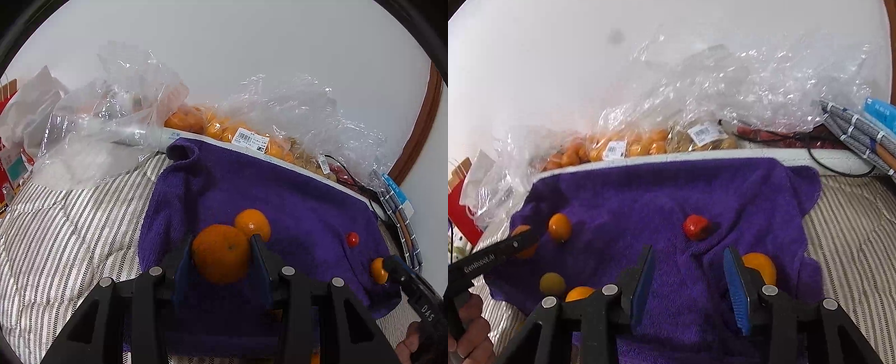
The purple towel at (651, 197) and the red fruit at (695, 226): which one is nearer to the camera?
Should be the red fruit.
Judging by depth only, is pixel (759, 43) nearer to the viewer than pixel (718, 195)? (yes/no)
No
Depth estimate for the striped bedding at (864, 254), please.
Its depth is about 12cm.
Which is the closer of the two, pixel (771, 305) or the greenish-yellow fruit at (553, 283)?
The closer one is pixel (771, 305).
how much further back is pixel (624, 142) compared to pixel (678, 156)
Approximately 9cm.
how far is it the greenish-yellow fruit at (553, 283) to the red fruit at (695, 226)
It's about 15cm.
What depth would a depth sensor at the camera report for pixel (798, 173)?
Approximately 20cm.
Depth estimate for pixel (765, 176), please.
I'd estimate 20cm.
